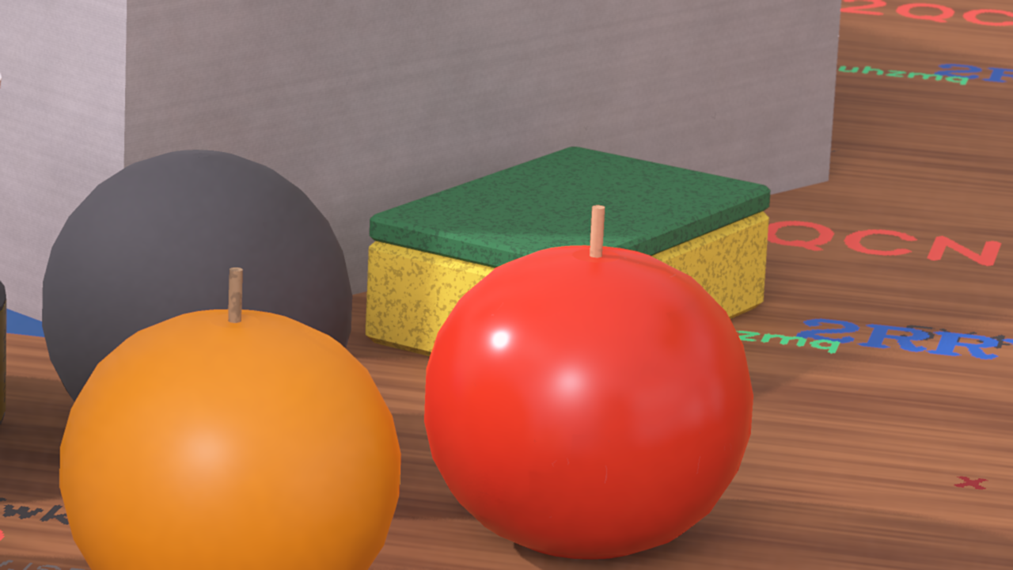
How far does pixel 36,314 lie from the point of view of this shot? Answer: Estimated at 0.928 m.
I need the actual distance from pixel 395,453 to pixel 514,388, not the on-screen one. Answer: Looks like 0.035 m.
Range to pixel 452,134? Answer: Somewhere near 0.973 m.
the depth at pixel 514,388? Answer: That's 0.758 m.
Tell me the distance between the camera and pixel 261,337. Answer: Close to 0.725 m.
